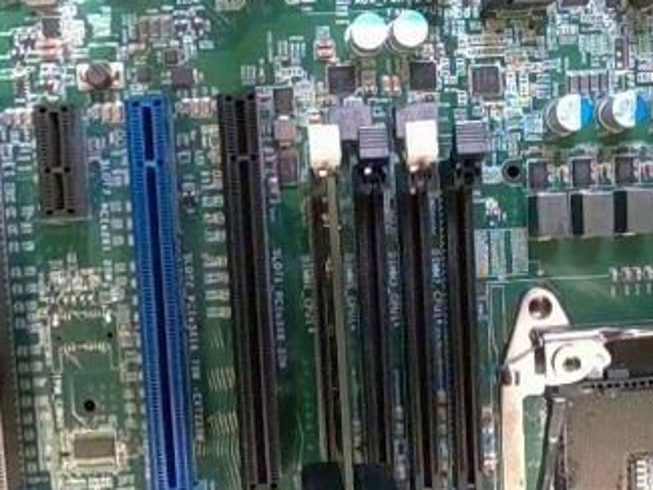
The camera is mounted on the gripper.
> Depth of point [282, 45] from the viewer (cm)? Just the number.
18.5
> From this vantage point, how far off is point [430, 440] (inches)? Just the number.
7.3
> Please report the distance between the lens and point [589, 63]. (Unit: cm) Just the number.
19.0
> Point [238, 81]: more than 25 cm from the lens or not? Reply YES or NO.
NO
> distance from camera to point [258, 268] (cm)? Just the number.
18.0
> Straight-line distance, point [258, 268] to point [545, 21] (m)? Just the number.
0.089
